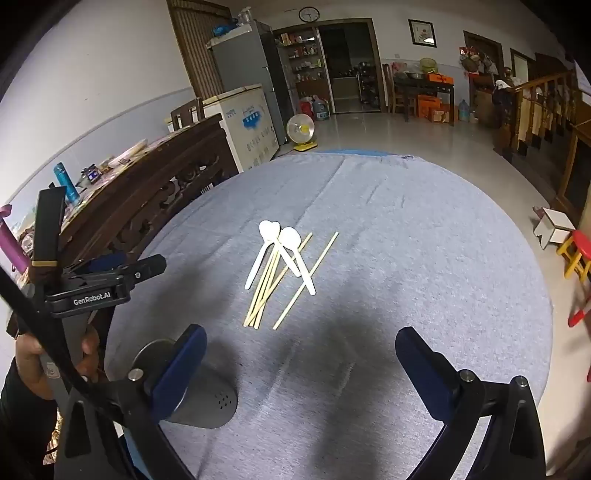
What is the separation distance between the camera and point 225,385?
223 millimetres

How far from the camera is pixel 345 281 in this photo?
0.342 m

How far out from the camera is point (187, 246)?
19.29 inches

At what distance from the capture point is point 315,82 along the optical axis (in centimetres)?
331.8

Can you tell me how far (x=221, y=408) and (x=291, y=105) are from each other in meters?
3.668

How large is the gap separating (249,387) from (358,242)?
0.960 ft

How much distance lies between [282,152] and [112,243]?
2571 millimetres

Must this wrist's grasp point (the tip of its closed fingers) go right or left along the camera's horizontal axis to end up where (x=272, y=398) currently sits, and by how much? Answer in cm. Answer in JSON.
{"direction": "left", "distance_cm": 3.4}

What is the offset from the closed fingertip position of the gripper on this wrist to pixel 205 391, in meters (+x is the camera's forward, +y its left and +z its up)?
(0.048, 0.091, -0.088)

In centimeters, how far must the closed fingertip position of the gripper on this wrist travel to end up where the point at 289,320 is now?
19.0

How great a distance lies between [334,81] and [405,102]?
1.603 metres

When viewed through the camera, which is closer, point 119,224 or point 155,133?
point 119,224

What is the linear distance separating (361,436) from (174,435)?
9.57 inches

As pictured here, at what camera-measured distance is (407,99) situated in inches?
115.81

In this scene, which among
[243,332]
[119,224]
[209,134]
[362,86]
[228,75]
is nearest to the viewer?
[243,332]

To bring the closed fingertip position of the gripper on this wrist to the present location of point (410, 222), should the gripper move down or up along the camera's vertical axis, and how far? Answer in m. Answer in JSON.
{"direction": "up", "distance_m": 0.112}

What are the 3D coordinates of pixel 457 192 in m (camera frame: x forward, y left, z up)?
(0.443, -0.385, 0.167)

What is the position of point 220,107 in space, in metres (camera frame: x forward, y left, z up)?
(1.358, 0.596, 1.149)

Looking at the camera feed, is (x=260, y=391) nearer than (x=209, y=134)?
Yes

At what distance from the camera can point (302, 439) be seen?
0.197 meters

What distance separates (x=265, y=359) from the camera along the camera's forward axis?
0.277m

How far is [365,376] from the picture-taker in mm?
237

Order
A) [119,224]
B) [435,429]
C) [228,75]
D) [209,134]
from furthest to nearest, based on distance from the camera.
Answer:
[228,75]
[209,134]
[119,224]
[435,429]

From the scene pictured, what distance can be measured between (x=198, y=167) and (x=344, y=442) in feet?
2.952

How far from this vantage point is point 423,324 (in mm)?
264

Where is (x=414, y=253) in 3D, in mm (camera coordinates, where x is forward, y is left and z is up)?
(350, -194, 11)

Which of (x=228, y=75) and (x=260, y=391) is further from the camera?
(x=228, y=75)
